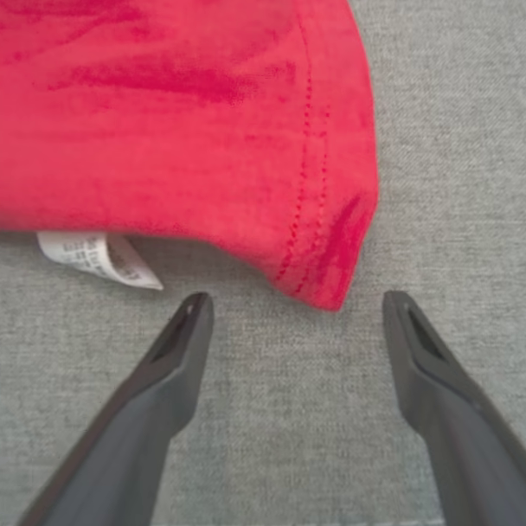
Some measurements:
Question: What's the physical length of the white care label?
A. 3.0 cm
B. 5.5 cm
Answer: A.

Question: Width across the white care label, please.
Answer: 1.0 cm.

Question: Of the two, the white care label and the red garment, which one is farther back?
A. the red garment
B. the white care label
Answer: A.

